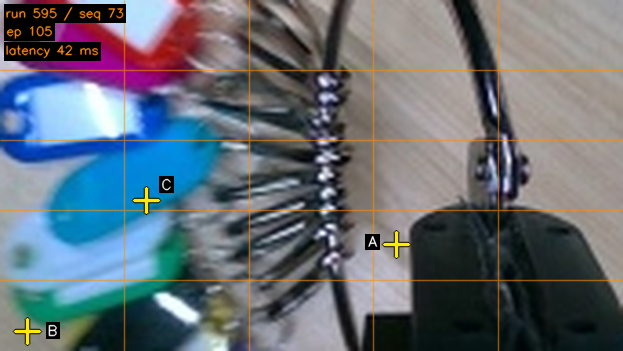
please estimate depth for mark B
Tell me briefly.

Mark B lies at roughly 22.1 cm from the camera.

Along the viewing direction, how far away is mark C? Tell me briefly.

In this image, the depth of mark C is roughly 19.5 cm.

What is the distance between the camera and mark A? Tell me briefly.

In this image, the depth of mark A is roughly 19.8 cm.

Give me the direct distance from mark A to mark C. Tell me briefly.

The straight-line distance between mark A and mark C is 6.1 cm.

